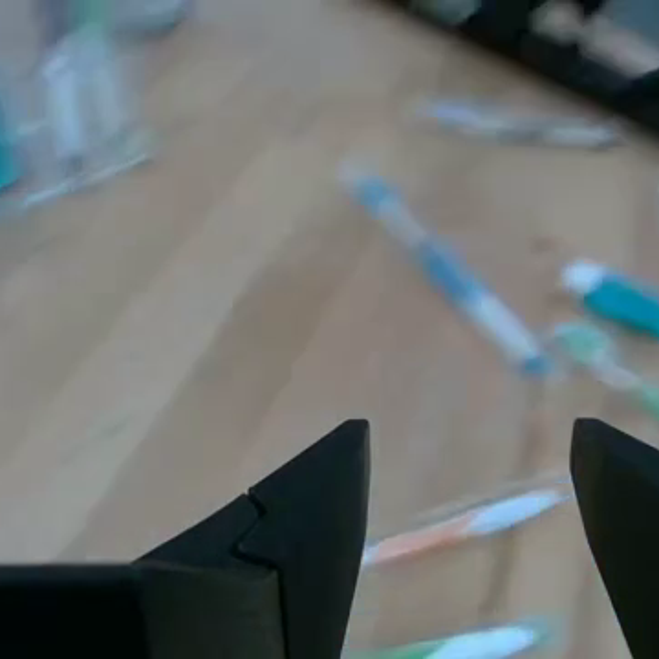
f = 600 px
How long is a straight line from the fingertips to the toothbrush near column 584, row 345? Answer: 0.31 m
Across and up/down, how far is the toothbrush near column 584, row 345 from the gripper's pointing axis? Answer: 0.10 m to the right, then 0.09 m down
